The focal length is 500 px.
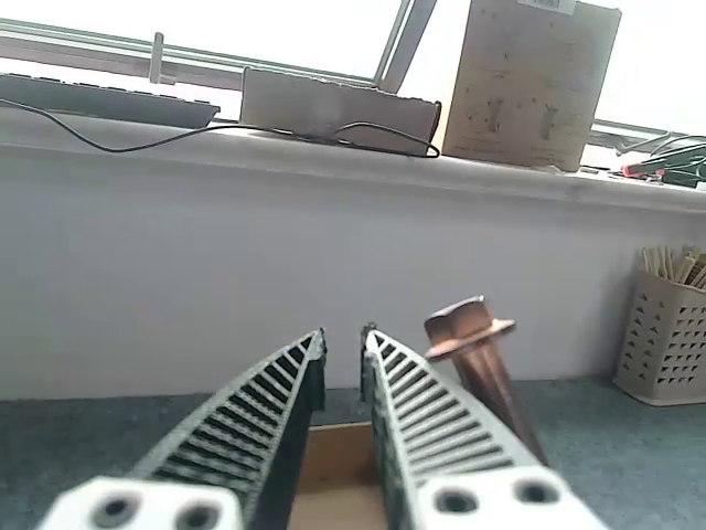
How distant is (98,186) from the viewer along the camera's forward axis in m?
0.435

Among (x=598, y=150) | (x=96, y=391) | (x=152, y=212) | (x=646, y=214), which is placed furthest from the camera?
(x=598, y=150)

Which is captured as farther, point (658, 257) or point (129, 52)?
point (129, 52)

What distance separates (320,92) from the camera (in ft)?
1.458

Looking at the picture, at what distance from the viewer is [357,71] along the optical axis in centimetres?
89.7

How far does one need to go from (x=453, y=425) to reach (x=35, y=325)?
1.547 ft

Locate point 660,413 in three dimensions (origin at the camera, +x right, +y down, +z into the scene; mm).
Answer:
(371, 180, 601)

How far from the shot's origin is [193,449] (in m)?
0.083

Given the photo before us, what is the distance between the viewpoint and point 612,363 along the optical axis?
0.670 meters

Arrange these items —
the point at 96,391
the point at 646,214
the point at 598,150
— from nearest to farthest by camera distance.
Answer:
the point at 96,391 < the point at 646,214 < the point at 598,150

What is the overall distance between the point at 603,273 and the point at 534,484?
23.77 inches

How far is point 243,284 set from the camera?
496 millimetres

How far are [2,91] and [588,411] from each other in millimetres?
652

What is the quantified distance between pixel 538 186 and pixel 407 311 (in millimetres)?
194

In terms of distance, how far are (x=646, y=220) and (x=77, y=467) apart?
0.653 metres

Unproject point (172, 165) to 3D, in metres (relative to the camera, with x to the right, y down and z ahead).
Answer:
(-0.160, -0.088, 0.443)

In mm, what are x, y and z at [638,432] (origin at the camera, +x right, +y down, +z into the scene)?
(317, 187, 554)

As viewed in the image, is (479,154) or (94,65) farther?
(94,65)

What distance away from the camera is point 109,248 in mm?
452

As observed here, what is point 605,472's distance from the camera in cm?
47.9

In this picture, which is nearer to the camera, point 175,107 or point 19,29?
point 175,107

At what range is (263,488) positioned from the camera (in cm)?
7.6

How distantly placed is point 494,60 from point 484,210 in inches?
6.07
